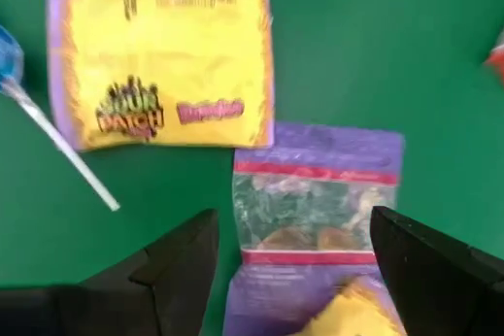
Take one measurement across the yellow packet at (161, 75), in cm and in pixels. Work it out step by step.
Real span ≈ 8.2 cm
Opposite edges: (48, 75), (273, 75)
Apparent span = 273 - 48 = 225 px
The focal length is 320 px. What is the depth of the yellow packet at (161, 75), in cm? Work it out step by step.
Depth = focal length · real span / apparent span = 320 · 8.2 / 225 = 11.7 cm
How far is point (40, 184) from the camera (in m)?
0.120
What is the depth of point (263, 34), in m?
0.125
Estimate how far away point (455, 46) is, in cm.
14.5
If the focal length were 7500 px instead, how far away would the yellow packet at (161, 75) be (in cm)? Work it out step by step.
Depth = focal length · real span / apparent span = 7500 · 8.2 / 225 = 273.3 cm
